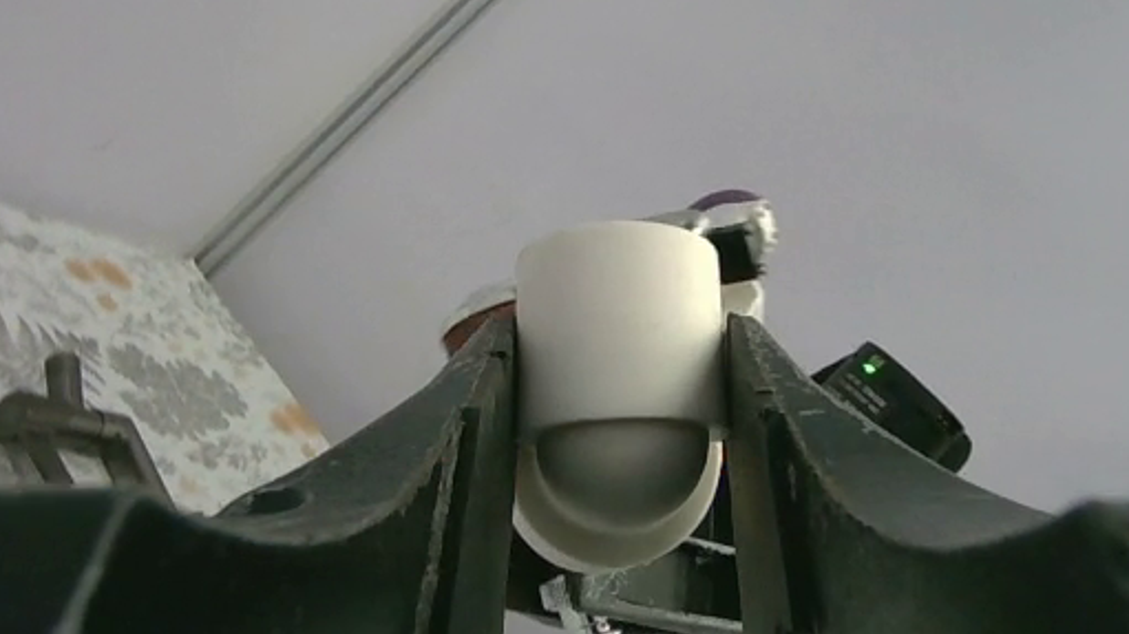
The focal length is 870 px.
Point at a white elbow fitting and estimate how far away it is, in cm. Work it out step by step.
Position in the image: (619, 317)
Edge pixels: (618, 566), (622, 222)
Size in pixels = √((622 - 618)² + (566 - 222)²) = 344 px
Physical size ≈ 5.1 cm
Distance from the camera = focal length · physical size / size in pixels = 870 · 5.1 / 344 = 12.9 cm
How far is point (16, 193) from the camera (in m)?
0.733
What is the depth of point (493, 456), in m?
0.106
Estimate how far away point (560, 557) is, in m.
0.129
